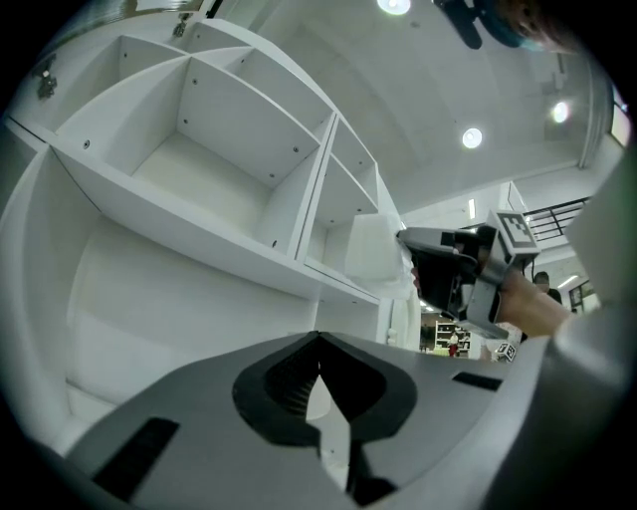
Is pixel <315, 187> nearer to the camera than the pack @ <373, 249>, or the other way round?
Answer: pack @ <373, 249>
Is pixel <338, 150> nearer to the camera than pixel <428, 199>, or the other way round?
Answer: pixel <338, 150>
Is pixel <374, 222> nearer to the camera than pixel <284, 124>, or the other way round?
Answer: pixel <374, 222>
